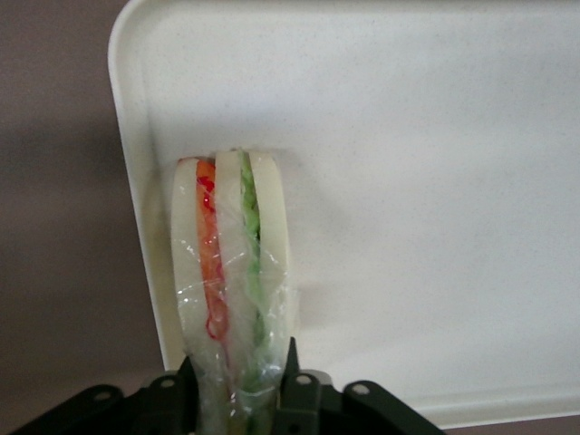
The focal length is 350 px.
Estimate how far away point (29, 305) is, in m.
0.20
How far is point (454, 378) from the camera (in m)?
0.24
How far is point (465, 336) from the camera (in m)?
0.23
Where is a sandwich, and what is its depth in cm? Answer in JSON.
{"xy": [234, 271], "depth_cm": 13.3}
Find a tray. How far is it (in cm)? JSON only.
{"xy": [407, 181], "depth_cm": 19.3}
